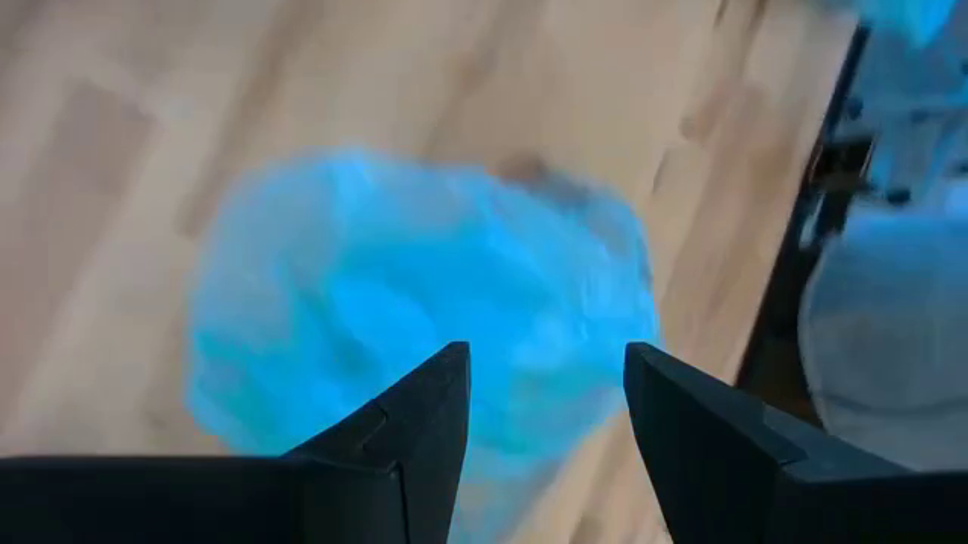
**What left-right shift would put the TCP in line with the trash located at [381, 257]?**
2.6 inches to the left.

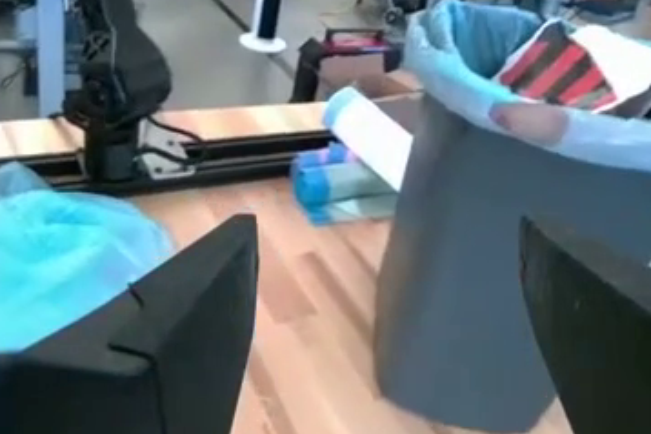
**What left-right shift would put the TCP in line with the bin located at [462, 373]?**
3.1 inches to the right.

